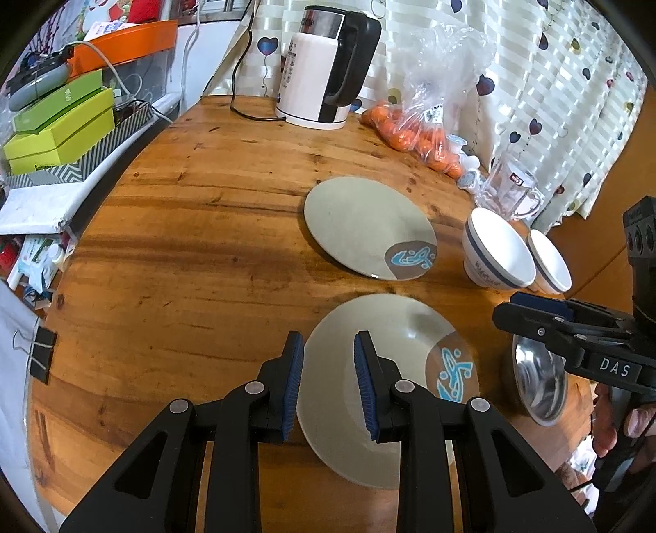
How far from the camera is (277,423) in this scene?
0.066 metres

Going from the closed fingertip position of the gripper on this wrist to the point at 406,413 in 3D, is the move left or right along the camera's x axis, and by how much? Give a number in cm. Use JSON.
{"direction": "right", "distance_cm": 2.5}

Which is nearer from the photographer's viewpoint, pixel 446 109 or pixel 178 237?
pixel 178 237

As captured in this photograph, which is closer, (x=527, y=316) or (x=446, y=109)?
(x=527, y=316)

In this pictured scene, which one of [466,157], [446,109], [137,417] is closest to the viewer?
[137,417]

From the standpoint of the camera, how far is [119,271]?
17.2 cm

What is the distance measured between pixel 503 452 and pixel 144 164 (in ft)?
1.378

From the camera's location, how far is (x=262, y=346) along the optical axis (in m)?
0.176

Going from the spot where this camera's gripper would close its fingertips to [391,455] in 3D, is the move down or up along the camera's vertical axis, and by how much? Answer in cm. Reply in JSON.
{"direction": "down", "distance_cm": 8.6}

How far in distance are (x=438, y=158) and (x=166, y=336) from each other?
0.493 meters

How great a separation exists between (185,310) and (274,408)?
0.141 meters

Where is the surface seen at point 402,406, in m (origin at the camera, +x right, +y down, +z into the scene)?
(0.025, 0.042, 0.071)

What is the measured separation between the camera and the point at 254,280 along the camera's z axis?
205 mm

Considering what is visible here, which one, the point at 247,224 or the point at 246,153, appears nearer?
the point at 247,224

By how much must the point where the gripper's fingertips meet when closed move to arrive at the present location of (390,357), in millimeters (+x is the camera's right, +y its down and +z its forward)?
(50, 29, 53)

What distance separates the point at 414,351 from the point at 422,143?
401mm

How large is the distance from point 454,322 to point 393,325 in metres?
0.086

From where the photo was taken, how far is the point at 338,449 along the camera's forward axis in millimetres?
130

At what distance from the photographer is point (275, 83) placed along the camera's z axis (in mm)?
442

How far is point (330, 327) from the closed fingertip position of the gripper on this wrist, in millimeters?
41

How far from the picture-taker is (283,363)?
9.2cm

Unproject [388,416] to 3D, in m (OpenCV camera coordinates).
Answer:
(0.019, 0.044, 0.068)

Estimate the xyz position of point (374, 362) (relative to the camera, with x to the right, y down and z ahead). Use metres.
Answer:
(0.019, 0.034, 0.093)

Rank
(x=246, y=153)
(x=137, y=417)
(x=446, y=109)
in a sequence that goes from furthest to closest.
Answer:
(x=446, y=109), (x=246, y=153), (x=137, y=417)

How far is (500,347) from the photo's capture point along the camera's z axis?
0.228 meters

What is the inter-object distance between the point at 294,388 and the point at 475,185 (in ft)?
1.549

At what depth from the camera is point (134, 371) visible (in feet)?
0.446
